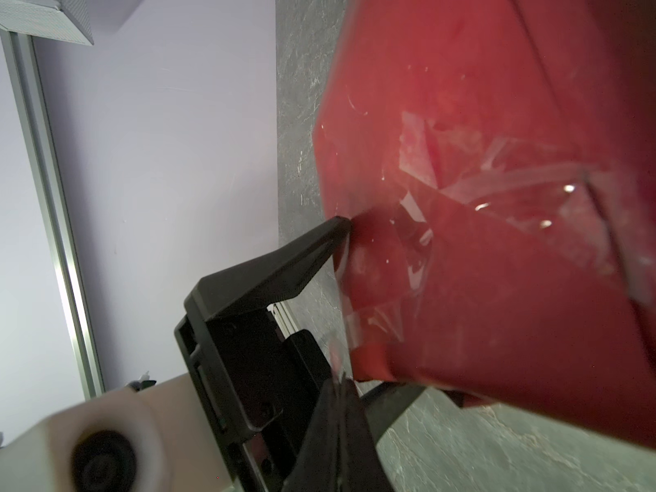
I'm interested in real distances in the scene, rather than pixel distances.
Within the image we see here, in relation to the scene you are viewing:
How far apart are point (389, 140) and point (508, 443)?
0.171m

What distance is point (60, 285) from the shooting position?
20.57 inches

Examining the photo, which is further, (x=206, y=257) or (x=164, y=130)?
(x=206, y=257)

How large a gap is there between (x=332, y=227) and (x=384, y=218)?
0.033 metres

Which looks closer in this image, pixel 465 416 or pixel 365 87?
pixel 365 87

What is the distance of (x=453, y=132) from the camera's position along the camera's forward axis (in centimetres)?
6.7

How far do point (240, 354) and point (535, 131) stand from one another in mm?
141

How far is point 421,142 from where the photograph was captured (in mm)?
78

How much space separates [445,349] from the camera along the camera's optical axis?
0.079 m

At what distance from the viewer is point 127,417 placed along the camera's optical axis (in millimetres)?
87

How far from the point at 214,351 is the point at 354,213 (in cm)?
8.9

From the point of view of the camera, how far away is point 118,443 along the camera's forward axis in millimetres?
83

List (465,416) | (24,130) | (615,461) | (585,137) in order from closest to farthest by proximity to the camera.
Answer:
1. (585,137)
2. (615,461)
3. (465,416)
4. (24,130)

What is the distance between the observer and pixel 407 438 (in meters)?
0.244

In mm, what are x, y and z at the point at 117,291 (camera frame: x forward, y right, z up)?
(584, -428, -85)

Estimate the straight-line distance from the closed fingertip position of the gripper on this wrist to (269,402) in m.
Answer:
0.054

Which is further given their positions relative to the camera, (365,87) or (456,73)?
(365,87)

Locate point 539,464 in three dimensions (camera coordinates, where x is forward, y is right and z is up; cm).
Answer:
(14.0, 10.8, -10.4)

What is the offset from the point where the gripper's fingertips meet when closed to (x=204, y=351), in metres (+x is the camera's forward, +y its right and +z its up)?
(0.041, -0.062, 0.000)

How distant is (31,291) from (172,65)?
1.502 ft

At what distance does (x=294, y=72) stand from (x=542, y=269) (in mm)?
471

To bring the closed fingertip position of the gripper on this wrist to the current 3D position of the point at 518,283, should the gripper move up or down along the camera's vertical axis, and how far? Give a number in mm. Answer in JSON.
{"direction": "up", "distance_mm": 40}

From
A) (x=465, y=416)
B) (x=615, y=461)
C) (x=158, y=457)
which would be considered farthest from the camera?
(x=465, y=416)

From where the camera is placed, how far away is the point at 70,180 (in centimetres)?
50.4

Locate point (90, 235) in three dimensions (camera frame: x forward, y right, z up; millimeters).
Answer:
(538, -447, 20)

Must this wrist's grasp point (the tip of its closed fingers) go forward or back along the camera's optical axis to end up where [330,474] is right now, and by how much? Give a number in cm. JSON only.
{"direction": "back", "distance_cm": 3.6}

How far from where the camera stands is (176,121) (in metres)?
0.532
